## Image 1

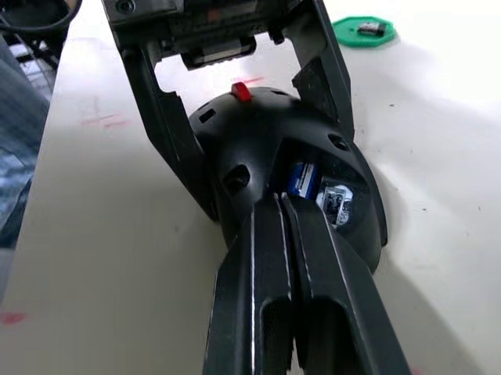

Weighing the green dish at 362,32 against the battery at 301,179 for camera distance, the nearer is the battery.
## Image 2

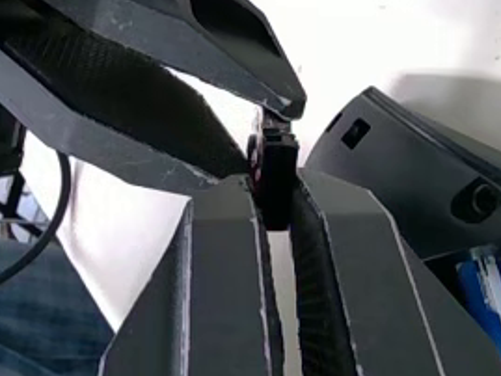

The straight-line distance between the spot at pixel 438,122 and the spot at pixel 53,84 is 11 cm.
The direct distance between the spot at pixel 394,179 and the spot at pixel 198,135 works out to 6 cm.
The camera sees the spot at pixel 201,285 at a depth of 7 cm.
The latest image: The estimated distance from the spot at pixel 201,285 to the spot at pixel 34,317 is 81 cm.
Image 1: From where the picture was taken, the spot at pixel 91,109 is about 20 cm away.
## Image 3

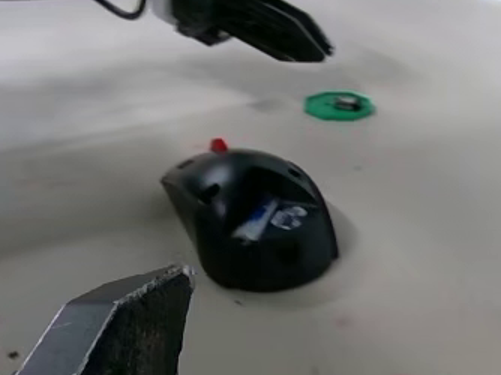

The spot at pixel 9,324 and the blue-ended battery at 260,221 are 10 cm apart.
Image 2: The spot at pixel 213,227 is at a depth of 8 cm.
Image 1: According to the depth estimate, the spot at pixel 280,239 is 7 cm from the camera.
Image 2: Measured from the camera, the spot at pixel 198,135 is 11 cm away.
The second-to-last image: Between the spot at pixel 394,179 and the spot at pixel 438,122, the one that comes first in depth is the spot at pixel 394,179.
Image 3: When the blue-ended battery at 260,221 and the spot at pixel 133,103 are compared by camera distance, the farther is the spot at pixel 133,103.
